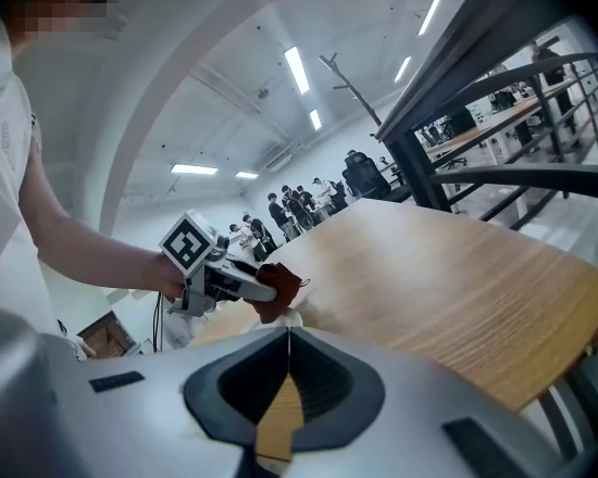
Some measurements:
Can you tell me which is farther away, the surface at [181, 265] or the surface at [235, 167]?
The surface at [235, 167].
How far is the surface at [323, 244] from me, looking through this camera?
0.65 m.
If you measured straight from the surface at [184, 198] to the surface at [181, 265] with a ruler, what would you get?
4.43 m.
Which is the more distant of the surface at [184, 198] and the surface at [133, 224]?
The surface at [184, 198].
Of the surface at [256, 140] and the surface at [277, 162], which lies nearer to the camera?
The surface at [256, 140].
